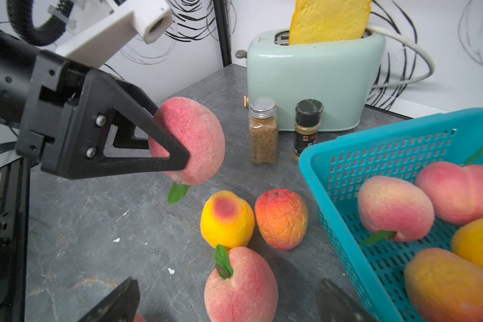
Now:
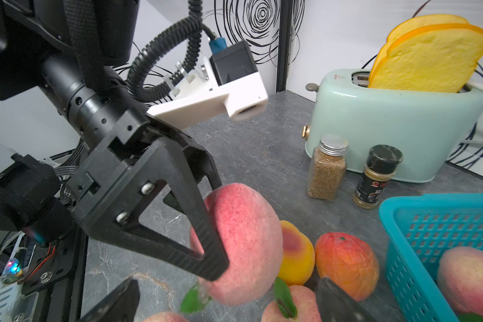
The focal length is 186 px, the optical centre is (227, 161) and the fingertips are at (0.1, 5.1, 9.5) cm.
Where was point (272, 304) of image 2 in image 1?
[213, 271]
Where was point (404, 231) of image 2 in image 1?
[322, 174]
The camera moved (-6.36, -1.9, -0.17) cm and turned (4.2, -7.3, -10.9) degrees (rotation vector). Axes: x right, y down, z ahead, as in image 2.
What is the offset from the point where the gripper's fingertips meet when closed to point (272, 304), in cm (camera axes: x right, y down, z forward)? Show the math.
In image 1: (213, 271)
Lens distortion: small
With the camera's turn undone = (213, 271) rotated by (-4.2, 7.3, 10.9) degrees = (214, 286)
Parallax in x = 214 - 272 = -58 px
Pixels from centre = 214 - 227 = -13 px
Depth = (focal length * move right - pixels from centre * move ahead) / parallax = (186 * (-6.36) - (-13) * (-0.17)) / (-58) = (-1182.96 - 2.21) / (-58) = -1185.17 / (-58) = 20.4 cm
Right of the camera ≈ 4.9 cm
Down from the camera ≈ 14.6 cm
Offset = (right, down, depth) - fingertips = (4.9, 14.6, 20.4) - (0.1, 5.1, 9.5) = (4.8, 9.5, 10.9) cm
Between the fingers? no
